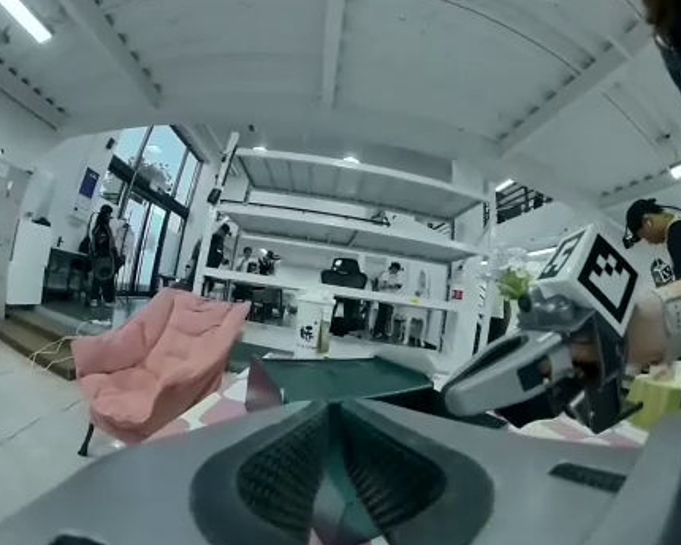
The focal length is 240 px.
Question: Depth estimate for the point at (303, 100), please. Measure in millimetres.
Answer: That's 2141 millimetres.

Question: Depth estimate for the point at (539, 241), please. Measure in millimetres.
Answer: That's 4417 millimetres.

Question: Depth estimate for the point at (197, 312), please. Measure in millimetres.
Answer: That's 1242 millimetres.

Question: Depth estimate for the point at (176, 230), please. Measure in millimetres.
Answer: That's 5948 millimetres.

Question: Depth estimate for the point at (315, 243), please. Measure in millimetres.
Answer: That's 2098 millimetres.

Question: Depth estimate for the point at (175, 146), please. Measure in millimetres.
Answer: That's 5203 millimetres.

